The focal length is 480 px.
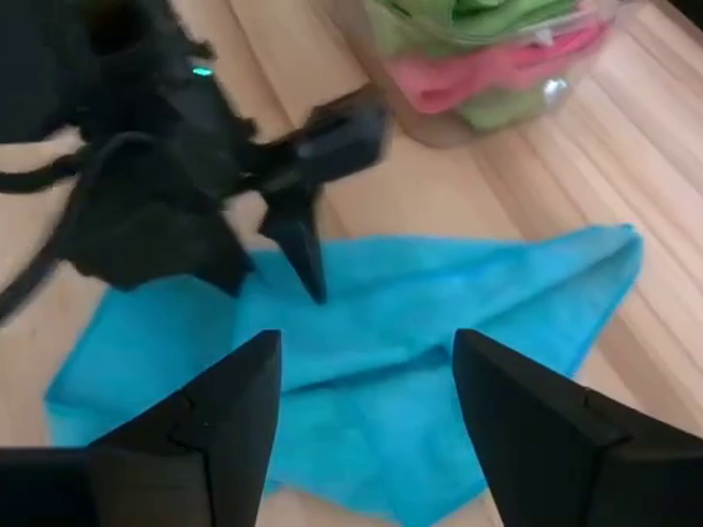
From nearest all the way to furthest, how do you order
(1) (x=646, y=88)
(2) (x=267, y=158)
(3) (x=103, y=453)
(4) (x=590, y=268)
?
(3) (x=103, y=453) → (2) (x=267, y=158) → (4) (x=590, y=268) → (1) (x=646, y=88)

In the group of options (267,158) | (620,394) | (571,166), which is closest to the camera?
(267,158)

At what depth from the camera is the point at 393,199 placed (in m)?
0.347

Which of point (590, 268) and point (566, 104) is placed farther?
point (566, 104)

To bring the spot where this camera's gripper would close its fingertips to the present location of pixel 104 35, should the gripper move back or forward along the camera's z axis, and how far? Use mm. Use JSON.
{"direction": "forward", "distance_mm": 60}

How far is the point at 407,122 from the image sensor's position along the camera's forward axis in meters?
0.380

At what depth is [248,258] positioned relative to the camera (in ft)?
1.001

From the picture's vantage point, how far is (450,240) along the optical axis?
0.333 metres

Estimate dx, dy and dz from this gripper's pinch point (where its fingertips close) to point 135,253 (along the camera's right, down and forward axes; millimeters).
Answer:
(-95, -23, 81)

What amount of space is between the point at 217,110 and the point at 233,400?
182mm

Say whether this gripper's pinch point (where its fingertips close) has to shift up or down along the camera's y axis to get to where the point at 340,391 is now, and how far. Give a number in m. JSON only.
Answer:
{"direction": "down", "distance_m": 0.057}

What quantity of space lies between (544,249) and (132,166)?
268 millimetres

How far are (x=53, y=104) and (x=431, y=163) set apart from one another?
0.881ft

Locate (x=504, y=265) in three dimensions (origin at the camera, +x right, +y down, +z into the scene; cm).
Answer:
(10.3, 0.2, 32.5)

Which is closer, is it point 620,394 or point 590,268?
point 620,394

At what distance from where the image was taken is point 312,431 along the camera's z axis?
0.887 ft

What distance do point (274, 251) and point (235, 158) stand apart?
10.2 cm

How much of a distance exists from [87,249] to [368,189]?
20.9 centimetres

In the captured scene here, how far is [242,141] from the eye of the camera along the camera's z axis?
0.762ft

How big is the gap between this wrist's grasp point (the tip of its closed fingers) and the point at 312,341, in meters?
0.191

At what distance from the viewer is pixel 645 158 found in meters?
0.379

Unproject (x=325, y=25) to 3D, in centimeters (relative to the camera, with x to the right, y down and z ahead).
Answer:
(-2.4, -21.6, 42.9)

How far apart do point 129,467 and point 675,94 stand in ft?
1.645

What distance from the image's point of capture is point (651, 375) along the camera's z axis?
0.300 m

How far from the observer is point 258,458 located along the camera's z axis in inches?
3.22

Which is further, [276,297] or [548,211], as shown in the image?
[548,211]

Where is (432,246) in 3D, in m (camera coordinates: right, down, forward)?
(0.056, -0.012, 0.331)
